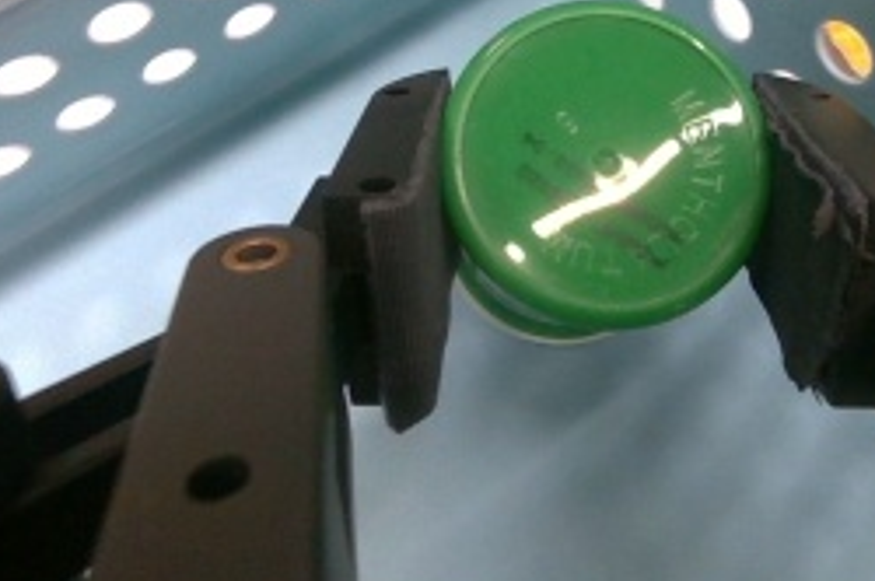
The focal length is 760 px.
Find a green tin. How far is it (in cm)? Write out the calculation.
Location: (607, 169)
Endpoints: (577, 1), (631, 326)
Span in the image = √((631 - 577)² + (326 - 1)²) = 329 px
Physical span ≈ 3.7 cm
Distance = focal length · physical span / span in the image = 760 · 3.7 / 329 = 8.5 cm
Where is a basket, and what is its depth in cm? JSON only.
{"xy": [68, 33], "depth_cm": 10.4}
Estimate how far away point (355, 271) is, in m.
0.078
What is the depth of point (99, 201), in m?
0.137
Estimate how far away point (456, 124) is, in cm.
8.5
